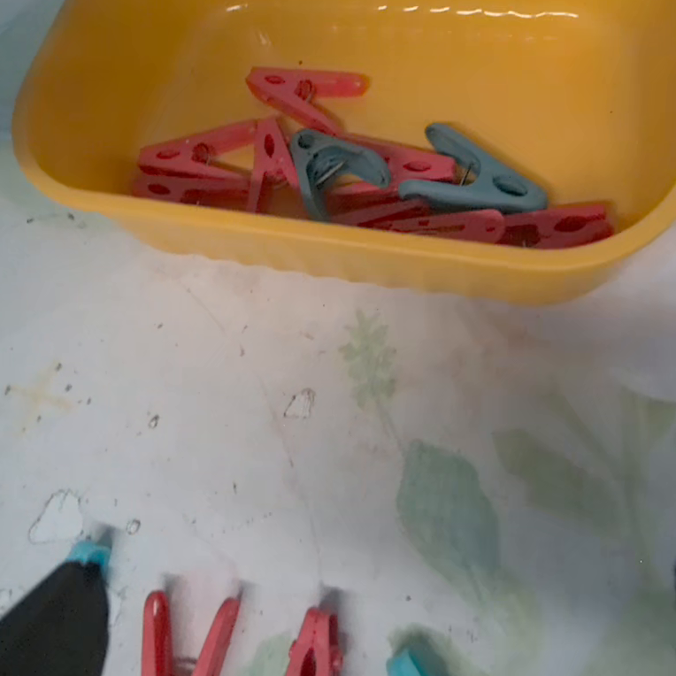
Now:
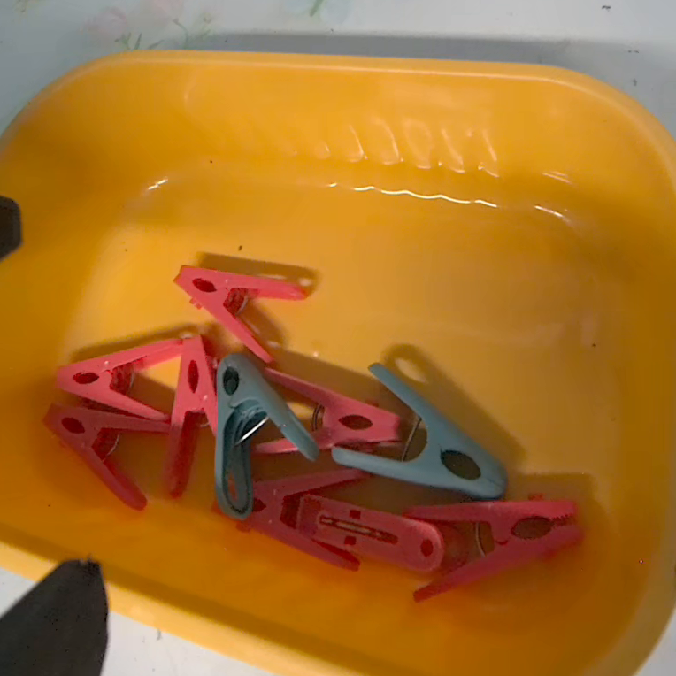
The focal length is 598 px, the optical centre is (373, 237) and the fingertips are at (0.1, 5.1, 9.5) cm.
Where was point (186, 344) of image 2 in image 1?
[260, 124]
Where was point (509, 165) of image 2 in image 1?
out of view
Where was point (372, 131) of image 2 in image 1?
out of view
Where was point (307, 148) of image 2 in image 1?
out of view
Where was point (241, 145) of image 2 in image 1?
out of view
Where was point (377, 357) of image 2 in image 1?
[426, 133]
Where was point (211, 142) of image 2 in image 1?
out of view
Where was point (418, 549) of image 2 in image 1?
[482, 228]
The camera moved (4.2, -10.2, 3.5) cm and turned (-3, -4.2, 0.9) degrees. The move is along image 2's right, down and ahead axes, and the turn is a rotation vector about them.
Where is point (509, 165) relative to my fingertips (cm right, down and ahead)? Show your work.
Match in image 1: out of view, so can't triangulate
Estimated depth ≈ 22.7 cm
Right of the camera = (x - centre x) · depth / focal length = (509 - 373) · 22.7 / 598 = 5.2 cm
Down from the camera = (y - centre y) · depth / focal length = (165 - 237) · 22.7 / 598 = -2.7 cm
From the fingertips = (right, down, depth) - fingertips = (5.2, -2.7, 22.7) - (0.1, 5.1, 9.5) = (5.1, -7.8, 13.2) cm
If I closed now, would that point be between the fingertips? no
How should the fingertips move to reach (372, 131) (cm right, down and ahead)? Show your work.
Match in image 1: out of view, so can't triangulate
Estimated depth ≈ 23.5 cm
Right of the camera ≈ 0.0 cm
Down from the camera ≈ -3.9 cm
From the fingertips = (right, down, depth) - fingertips = (0.0, -3.9, 23.5) - (0.1, 5.1, 9.5) = (-0.1, -9.0, 14.0) cm
If I closed now, would that point be between the fingertips? no
